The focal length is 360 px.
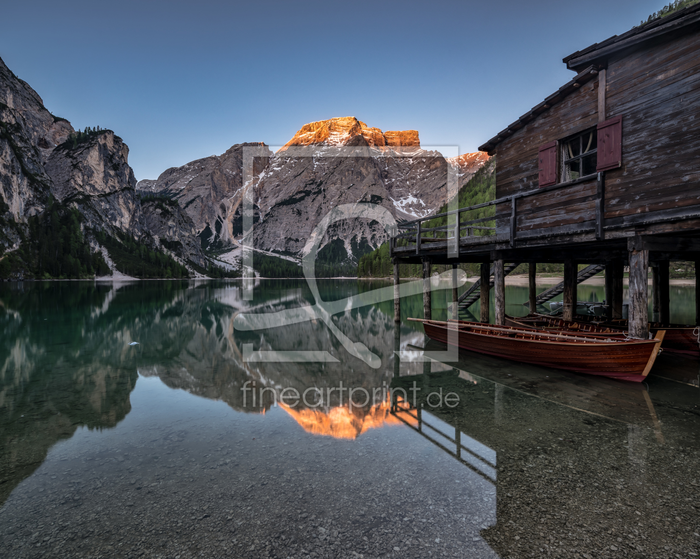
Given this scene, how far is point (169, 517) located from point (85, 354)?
1575 cm

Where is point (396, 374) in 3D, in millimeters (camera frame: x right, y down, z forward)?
(1711, 3525, 13250)

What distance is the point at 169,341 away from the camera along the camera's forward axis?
70.0 feet

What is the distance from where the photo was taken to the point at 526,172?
51.6 feet

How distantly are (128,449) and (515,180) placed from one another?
17.0m

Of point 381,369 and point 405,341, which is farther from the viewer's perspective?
point 405,341

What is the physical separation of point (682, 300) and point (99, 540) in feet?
179

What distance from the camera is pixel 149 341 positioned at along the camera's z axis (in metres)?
21.2

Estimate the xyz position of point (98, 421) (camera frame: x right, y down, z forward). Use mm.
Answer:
(-6341, 3565, 9039)

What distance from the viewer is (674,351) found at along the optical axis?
1522 cm

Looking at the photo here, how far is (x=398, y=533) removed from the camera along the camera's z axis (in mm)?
4680

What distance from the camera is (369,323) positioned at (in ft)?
91.5

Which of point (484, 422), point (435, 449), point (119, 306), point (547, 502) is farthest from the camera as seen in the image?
point (119, 306)

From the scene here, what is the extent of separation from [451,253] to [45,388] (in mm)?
17316

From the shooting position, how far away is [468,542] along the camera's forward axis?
14.7 ft

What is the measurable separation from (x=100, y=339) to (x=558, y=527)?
24.3m

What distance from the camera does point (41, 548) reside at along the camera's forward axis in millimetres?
4492

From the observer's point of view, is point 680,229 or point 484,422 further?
point 680,229

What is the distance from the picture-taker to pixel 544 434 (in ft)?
25.1

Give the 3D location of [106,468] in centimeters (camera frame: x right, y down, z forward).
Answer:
(-445, 347, 657)

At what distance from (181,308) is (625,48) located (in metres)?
42.4

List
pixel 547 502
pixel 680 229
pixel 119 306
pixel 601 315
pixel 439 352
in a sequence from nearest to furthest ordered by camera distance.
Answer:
1. pixel 547 502
2. pixel 680 229
3. pixel 439 352
4. pixel 601 315
5. pixel 119 306

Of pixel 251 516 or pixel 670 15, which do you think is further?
pixel 670 15
